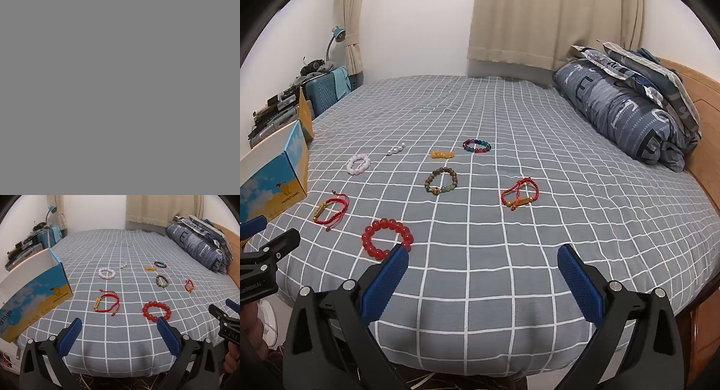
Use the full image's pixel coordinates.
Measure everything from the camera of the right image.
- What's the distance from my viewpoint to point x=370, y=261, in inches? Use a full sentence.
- Seen from the camera, point x=370, y=261 lies at a depth of 7.6in.
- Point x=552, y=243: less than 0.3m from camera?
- Yes.
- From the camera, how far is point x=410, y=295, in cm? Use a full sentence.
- The estimated depth of point x=410, y=295 from the camera is 16.7cm.
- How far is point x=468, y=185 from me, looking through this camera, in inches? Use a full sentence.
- Along the camera's viewing axis, point x=468, y=185 is 12.4in out.
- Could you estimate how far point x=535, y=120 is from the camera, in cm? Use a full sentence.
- Relative to the camera, point x=535, y=120 sits at a depth of 65.1cm.
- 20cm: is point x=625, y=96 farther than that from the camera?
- Yes.
